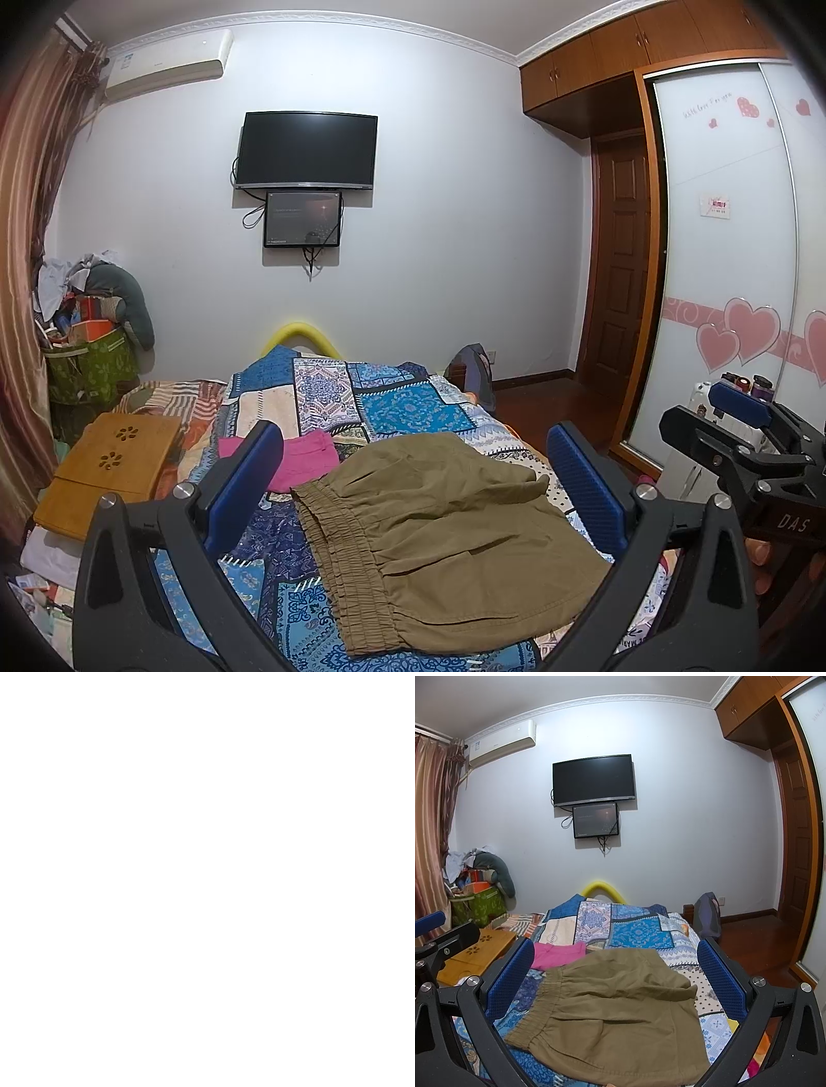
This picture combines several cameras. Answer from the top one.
From the camera, how far is the gathered elastic waistband at column 345, row 563 in m?
Answer:
0.29m.
Give the depth of the pink garment at column 303, row 460 relative to the camera. (in m)
Answer:
0.62m.
Which object, the surface at column 571, row 232 or the surface at column 424, row 291, has more distance to the camera?
Answer:
The surface at column 571, row 232.
Let me know the depth of the surface at column 630, row 130. (in m)
Answer:
1.58m.
Next, the distance between the pink garment at column 303, row 460 and the gathered elastic waistband at column 345, row 563. (in m)
Answer:
0.36m.
Which one is less deep in the scene, the surface at column 329, row 321 or the surface at column 620, row 307?
Answer:
The surface at column 329, row 321.
Is the surface at column 550, row 381 set back farther from the camera than the surface at column 274, row 164?
Answer:
Yes.
